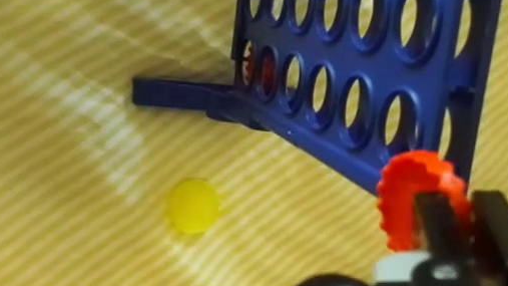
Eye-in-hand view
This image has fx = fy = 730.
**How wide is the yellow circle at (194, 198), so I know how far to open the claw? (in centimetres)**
~3.1 centimetres

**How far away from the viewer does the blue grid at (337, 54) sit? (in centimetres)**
~27.5 centimetres

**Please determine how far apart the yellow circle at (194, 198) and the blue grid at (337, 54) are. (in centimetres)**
~18.8 centimetres

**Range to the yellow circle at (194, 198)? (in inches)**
~17.0 inches

